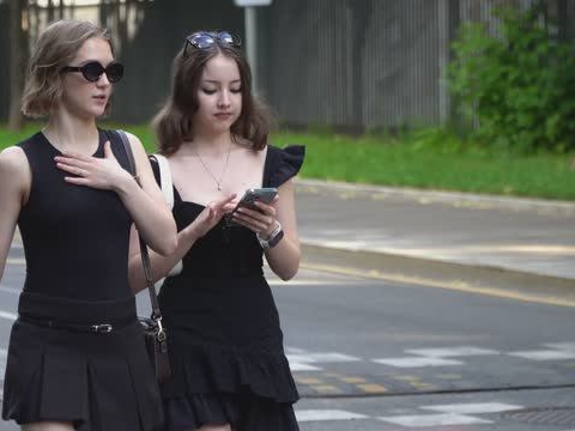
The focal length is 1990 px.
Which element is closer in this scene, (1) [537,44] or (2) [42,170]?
(2) [42,170]

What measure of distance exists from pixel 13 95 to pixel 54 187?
3618cm

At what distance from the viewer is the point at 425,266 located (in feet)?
54.6

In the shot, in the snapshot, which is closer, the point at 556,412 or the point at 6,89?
the point at 556,412

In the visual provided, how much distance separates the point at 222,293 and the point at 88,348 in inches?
22.8

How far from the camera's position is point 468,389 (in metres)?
10.6

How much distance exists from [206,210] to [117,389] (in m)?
0.57

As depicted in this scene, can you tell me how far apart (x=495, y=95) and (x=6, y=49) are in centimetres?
1974

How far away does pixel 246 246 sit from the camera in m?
5.74

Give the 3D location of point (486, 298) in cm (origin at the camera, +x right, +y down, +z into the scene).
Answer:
(150, 63, 1498)

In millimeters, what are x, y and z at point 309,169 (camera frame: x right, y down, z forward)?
(298, -621, 26801)

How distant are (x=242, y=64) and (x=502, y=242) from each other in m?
12.3

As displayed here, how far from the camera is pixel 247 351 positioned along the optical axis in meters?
5.75

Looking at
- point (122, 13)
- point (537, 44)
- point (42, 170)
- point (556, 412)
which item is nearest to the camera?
point (42, 170)

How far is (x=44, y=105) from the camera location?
5326 mm

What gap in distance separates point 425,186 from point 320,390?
13327 mm

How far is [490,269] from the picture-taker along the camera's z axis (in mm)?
15961

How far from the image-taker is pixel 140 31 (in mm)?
42224

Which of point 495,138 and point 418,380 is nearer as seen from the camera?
point 418,380

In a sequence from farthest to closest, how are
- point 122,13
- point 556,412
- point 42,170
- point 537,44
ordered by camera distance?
1. point 122,13
2. point 537,44
3. point 556,412
4. point 42,170

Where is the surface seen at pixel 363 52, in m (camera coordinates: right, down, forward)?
(1.32, -2.83, 34.51)

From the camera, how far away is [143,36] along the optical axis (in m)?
42.2

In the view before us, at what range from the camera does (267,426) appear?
5769 mm
